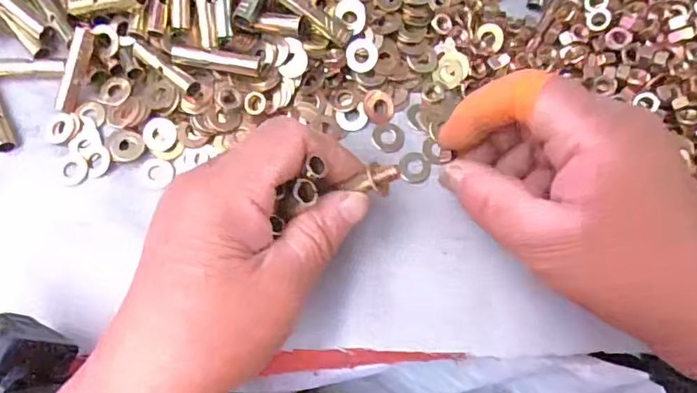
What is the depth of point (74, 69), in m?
0.273
